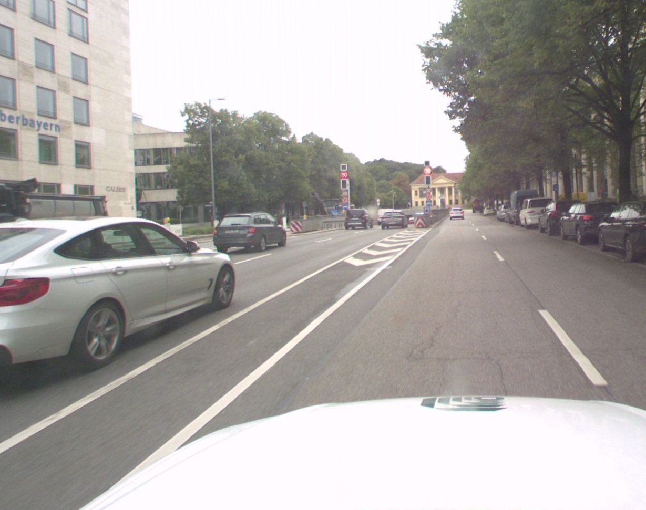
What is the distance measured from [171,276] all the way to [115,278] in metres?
1.11

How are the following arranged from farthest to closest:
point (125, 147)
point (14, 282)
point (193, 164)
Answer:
point (193, 164)
point (125, 147)
point (14, 282)

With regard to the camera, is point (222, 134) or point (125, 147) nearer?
point (125, 147)

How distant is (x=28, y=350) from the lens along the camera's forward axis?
5.10 meters

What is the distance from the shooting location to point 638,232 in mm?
10313

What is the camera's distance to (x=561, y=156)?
27.1 meters

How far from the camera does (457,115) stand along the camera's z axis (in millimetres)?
19508

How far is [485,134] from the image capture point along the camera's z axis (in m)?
21.4

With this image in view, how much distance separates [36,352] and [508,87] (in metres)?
10.0

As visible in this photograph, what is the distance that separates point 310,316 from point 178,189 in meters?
64.5

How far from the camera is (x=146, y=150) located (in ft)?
276

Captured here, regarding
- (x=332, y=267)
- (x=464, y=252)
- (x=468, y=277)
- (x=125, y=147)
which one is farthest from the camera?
(x=125, y=147)

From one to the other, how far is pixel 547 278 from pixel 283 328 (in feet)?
18.9

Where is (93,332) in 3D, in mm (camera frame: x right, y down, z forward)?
(-2092, 701, 5799)

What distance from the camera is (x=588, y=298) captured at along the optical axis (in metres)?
7.48

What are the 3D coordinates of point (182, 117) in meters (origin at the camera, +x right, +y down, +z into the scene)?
(-16.46, -17.12, 68.92)

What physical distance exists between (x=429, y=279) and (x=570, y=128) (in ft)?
57.1

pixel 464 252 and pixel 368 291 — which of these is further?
pixel 464 252

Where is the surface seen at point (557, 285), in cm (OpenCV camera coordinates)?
(435, 61, 881)

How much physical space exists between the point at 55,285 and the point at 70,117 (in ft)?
126

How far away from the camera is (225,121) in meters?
70.3

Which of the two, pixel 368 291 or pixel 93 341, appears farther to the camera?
pixel 368 291

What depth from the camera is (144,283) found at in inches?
259
